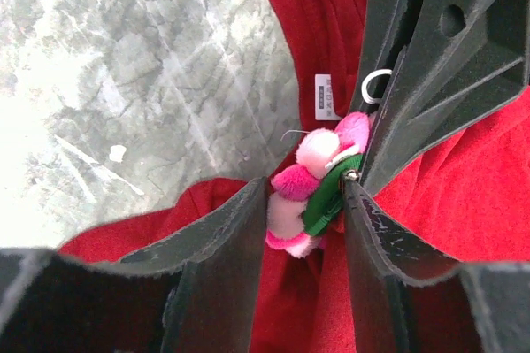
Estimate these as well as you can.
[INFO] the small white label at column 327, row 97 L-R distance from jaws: Right: 0.009 metres.
